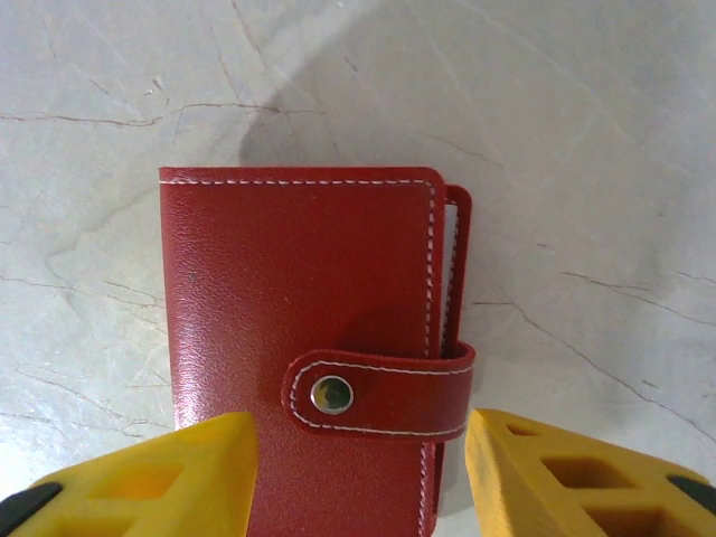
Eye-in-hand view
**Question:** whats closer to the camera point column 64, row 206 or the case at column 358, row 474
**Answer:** The case at column 358, row 474.

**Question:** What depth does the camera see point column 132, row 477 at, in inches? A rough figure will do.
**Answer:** 3 inches.

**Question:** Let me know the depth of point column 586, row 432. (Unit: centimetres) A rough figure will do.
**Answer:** 12 centimetres.

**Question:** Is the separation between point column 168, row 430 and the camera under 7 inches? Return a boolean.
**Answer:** True

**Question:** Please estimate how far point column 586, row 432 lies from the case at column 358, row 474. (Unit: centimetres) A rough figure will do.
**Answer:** 7 centimetres.

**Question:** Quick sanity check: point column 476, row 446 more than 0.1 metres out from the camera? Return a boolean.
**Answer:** False

